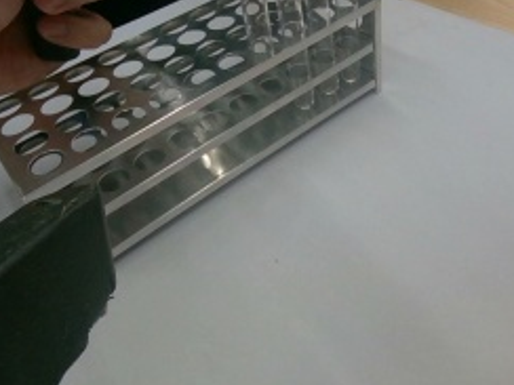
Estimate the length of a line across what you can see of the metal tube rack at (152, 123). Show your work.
Physical size ≈ 24.2 cm
Edge pixels: (21, 195), (380, 24)
Size in the image = √((380 - 21)² + (195 - 24)²) = 398 px
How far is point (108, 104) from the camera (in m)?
0.259
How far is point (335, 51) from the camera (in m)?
0.314
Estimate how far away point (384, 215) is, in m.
0.272
